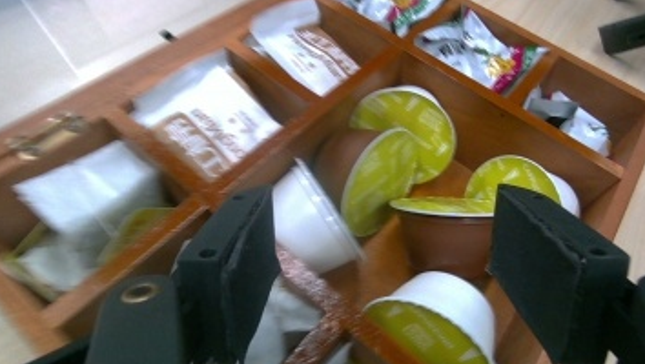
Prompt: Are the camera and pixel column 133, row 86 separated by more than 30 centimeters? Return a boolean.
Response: false

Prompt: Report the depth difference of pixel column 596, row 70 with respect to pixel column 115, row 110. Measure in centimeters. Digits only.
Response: 4.1

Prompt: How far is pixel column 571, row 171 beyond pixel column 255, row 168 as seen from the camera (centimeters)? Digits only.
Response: 2.4

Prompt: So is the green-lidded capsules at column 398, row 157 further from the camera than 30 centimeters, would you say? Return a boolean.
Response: false

